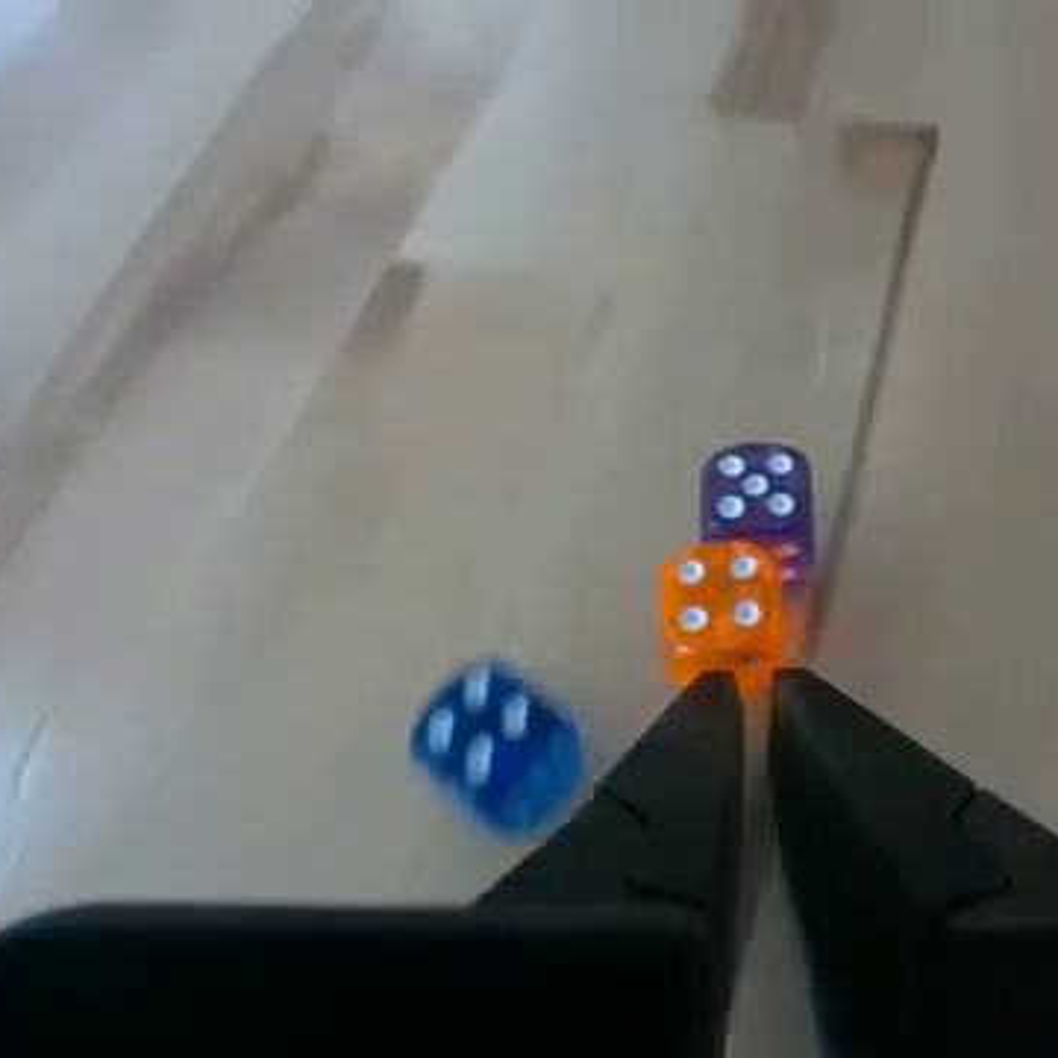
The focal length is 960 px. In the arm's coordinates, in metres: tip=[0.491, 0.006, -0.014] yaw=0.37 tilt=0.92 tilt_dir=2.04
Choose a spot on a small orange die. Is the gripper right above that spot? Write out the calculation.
Small orange die: pixel (724, 612)
Where the gripper would land: (762, 715)
Gap right in the image ≈ -0.003 m
Gap up in the image ≈ 0.008 m
Image right, in the arm's axes = (cos(yaw), sin(yaw)) = (cos(0.37), sin(0.37)) = (0.932, 0.362)
Image up, in the arm's axes = (-sin(yaw), cos(yaw)) = (-0.362, 0.932)
Move = gap right * image right + gap up * image up = -0.003 * (0.932, 0.362) + 0.008 * (-0.362, 0.932) = (-0.006, 0.006) m
New position = tip + move = (0.491, 0.006) + (-0.006, 0.006) = (0.485, 0.012) m
Distance to move = sqrt((-0.006)^2 + 0.006^2) = 0.008 m
Lined up (within 0.02 m)? 0.008 < 0.02, so yes
